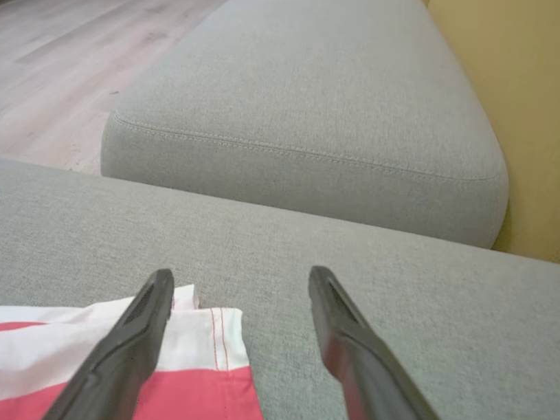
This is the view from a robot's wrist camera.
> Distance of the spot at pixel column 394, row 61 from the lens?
23.9in
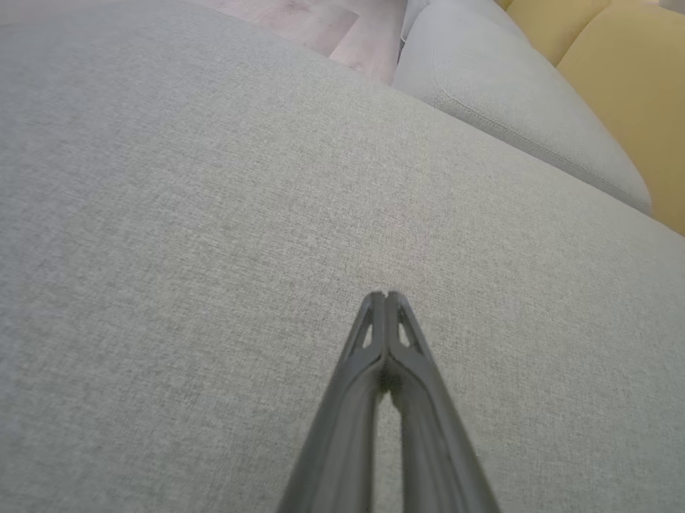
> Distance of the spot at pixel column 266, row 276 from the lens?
6.7in
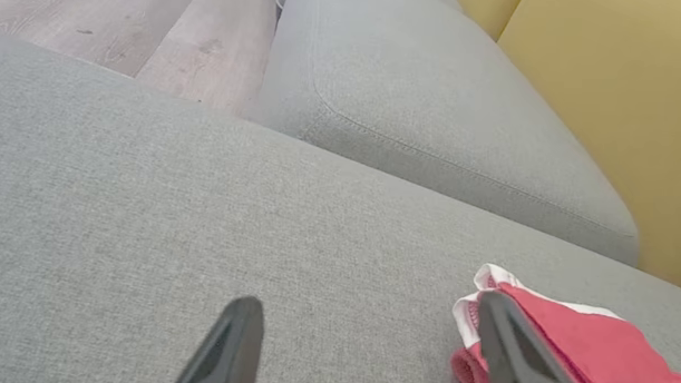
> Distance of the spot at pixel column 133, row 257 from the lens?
10.3in
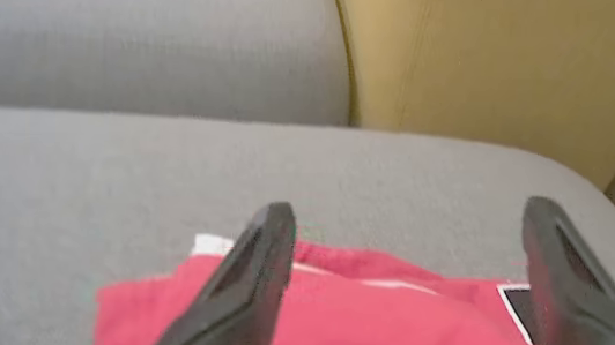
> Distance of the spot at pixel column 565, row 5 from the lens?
18.2in
